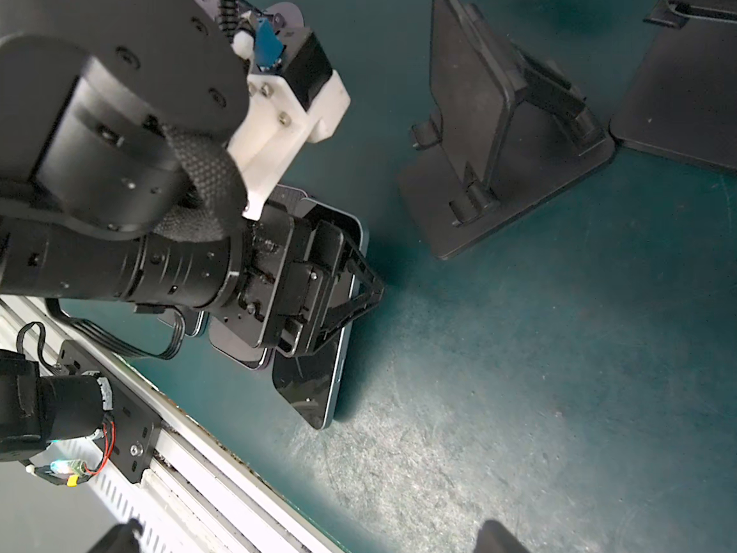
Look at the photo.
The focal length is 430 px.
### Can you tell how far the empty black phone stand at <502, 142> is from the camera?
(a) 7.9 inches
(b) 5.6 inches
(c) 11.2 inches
a

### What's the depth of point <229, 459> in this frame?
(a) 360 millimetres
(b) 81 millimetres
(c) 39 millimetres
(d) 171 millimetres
a

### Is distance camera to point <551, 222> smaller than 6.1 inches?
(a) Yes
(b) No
b

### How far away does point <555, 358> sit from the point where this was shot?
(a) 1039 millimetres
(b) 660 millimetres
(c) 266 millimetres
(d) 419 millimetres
c

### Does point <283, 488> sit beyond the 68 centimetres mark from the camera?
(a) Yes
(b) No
b

